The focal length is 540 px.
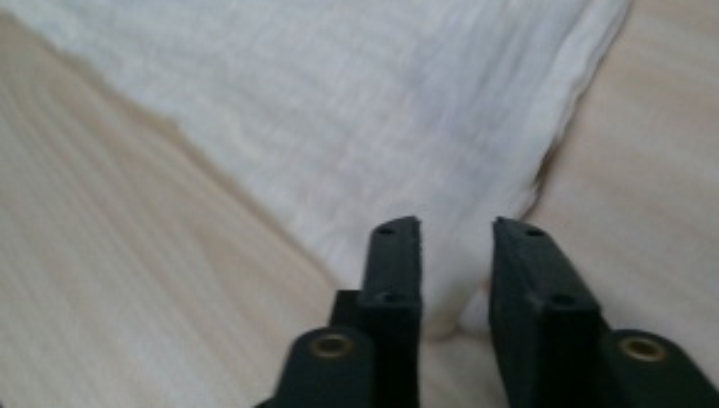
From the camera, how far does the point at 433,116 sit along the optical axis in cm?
16.0

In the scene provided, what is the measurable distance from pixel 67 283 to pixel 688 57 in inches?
7.60

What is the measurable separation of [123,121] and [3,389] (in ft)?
0.297

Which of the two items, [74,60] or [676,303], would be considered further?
[74,60]

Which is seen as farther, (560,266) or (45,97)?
(45,97)

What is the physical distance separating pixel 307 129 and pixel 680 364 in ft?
0.423

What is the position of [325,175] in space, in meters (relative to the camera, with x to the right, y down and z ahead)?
(-0.010, -0.008, 0.159)

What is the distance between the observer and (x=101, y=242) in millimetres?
168

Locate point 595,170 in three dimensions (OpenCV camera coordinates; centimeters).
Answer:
(6.3, -0.9, 13.8)

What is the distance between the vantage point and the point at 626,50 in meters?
0.154

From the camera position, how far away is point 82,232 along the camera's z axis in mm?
172

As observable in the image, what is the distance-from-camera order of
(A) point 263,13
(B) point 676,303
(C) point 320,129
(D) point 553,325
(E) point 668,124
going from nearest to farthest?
(D) point 553,325, (B) point 676,303, (E) point 668,124, (C) point 320,129, (A) point 263,13

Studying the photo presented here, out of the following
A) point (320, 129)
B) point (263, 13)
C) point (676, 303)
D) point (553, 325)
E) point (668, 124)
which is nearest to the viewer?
point (553, 325)

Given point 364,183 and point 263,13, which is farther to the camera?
point 263,13

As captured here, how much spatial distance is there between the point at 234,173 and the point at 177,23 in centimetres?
8.0

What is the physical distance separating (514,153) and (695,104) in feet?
0.168

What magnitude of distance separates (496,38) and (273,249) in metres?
0.096

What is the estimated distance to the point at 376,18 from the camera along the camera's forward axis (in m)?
0.187

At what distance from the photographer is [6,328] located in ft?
0.528

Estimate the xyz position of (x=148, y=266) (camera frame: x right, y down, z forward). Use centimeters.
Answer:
(-6.1, 1.8, 15.9)

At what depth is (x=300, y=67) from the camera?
18.4cm

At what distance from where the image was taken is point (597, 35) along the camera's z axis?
16.0 cm

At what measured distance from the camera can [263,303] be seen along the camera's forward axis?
0.143 metres
